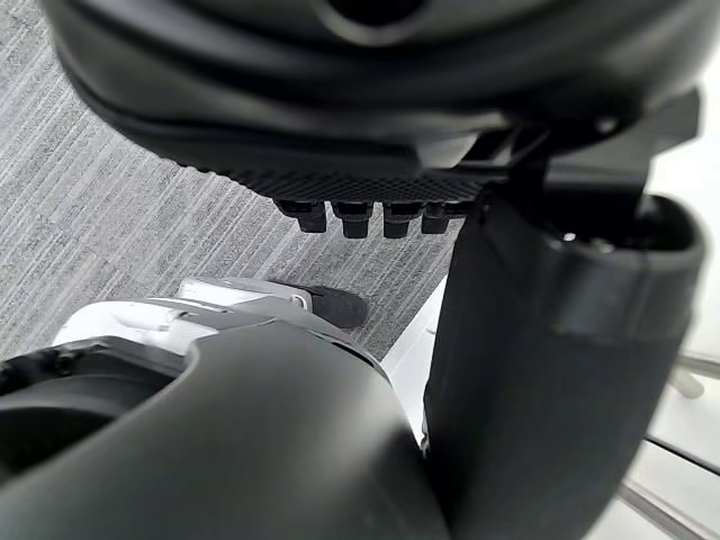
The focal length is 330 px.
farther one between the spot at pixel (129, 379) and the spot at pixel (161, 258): the spot at pixel (161, 258)
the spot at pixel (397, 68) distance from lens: 4 cm
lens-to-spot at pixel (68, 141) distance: 55 cm
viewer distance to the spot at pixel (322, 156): 6 cm
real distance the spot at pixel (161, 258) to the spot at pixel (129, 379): 59 cm
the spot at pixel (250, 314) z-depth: 15 cm
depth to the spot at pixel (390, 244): 63 cm
